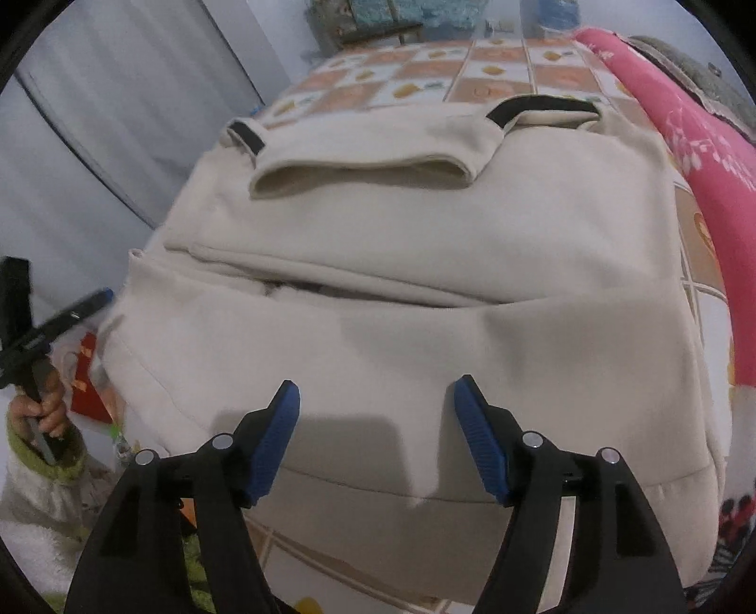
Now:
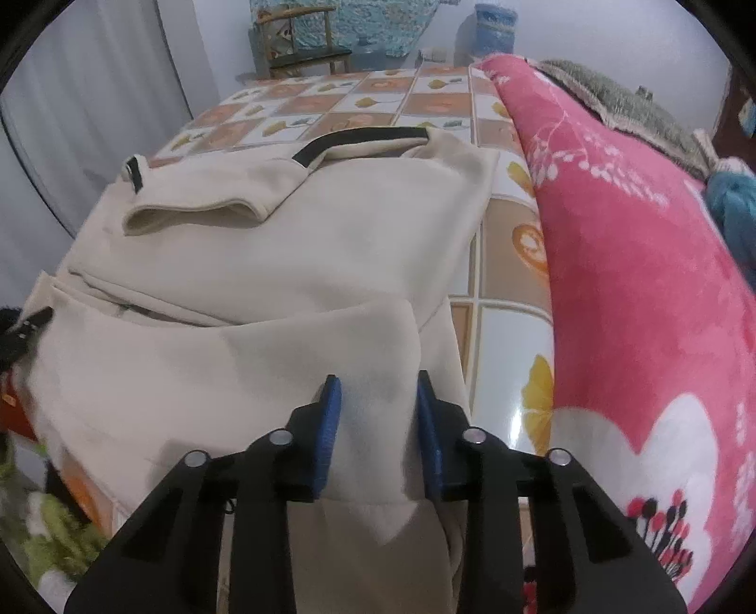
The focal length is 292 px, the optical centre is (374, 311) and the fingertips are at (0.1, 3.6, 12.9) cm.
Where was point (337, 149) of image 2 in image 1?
[528, 114]
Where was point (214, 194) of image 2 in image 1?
[395, 150]
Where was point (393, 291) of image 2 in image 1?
[647, 271]
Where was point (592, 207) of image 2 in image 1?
[735, 202]
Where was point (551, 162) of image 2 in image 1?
[691, 150]
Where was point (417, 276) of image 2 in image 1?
[658, 258]
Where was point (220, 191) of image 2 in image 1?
[404, 147]
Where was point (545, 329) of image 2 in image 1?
[729, 315]
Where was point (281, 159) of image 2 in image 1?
[471, 117]
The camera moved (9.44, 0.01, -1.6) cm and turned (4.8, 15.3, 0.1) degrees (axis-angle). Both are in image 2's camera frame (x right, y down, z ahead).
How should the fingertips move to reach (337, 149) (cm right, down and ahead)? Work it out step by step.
Match in image 1: (528, 114)
Lens distortion: too large to triangulate
Depth by eye ≈ 20.5 cm
Right of the camera ≈ -3.0 cm
Down from the camera ≈ -12.9 cm
Offset = (right, down, depth) − fingertips = (-3.0, -12.9, 20.5) − (0.1, 3.6, 12.9) = (-3.1, -16.5, 7.6) cm
Between the fingers? no
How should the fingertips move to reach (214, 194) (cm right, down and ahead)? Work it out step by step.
Match in image 1: (395, 150)
Lens distortion: too large to triangulate
Depth by eye ≈ 19.7 cm
Right of the camera ≈ -13.0 cm
Down from the camera ≈ -9.5 cm
Offset = (right, down, depth) − fingertips = (-13.0, -9.5, 19.7) − (0.1, 3.6, 12.9) = (-13.1, -13.1, 6.8) cm
Between the fingers? no
